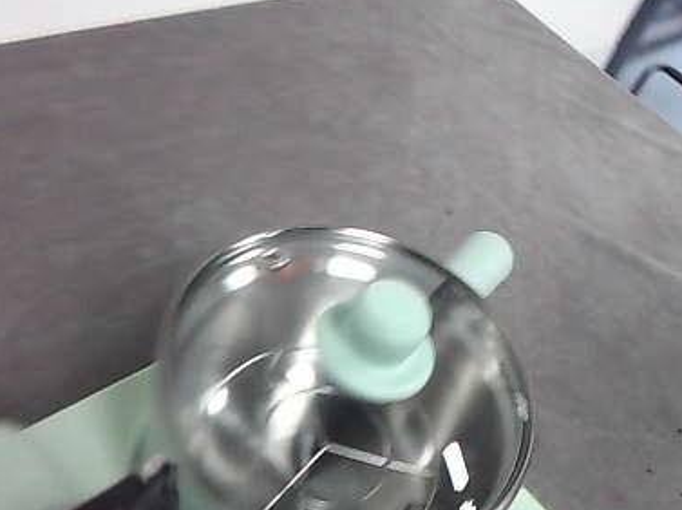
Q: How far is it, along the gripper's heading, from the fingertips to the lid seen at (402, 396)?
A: 0.192 meters
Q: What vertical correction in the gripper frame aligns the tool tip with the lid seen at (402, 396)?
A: 0.089 meters down
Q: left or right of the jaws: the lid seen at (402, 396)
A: left
